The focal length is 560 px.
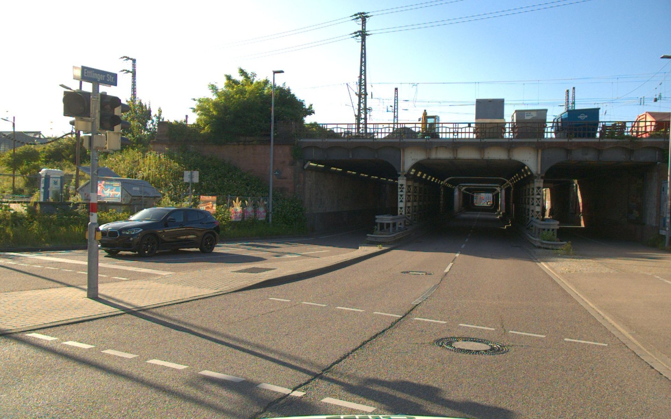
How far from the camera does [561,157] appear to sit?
31.9 meters

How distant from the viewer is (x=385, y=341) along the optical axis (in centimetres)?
683

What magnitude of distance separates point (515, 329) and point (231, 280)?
594cm

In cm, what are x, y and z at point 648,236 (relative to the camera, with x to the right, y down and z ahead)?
(1730, 161, 3176)

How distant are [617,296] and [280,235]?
71.3ft

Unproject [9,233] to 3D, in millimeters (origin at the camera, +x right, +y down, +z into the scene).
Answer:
(-11324, 873, 19268)

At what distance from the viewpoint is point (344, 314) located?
8.45 m

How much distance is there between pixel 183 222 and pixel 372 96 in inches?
2117

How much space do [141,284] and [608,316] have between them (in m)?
8.49

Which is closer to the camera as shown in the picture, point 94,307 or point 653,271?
point 94,307

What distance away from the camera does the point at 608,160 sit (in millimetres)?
31650

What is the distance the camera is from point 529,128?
3169 cm

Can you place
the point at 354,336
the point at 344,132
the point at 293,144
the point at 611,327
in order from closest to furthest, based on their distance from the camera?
the point at 354,336 < the point at 611,327 < the point at 293,144 < the point at 344,132

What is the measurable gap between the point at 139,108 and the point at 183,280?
1966 inches

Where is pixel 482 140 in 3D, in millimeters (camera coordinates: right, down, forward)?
(8166, -3630, 32484)

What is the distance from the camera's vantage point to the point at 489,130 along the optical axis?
112 ft

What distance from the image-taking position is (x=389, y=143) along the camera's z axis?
111ft

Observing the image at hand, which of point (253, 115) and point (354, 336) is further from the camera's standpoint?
point (253, 115)

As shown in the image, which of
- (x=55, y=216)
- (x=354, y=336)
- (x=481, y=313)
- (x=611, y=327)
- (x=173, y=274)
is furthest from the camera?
(x=55, y=216)

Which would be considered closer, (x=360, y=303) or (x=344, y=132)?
(x=360, y=303)

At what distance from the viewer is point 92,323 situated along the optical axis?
24.2ft

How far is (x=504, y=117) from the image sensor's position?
35.9 m

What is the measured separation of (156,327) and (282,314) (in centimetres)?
188
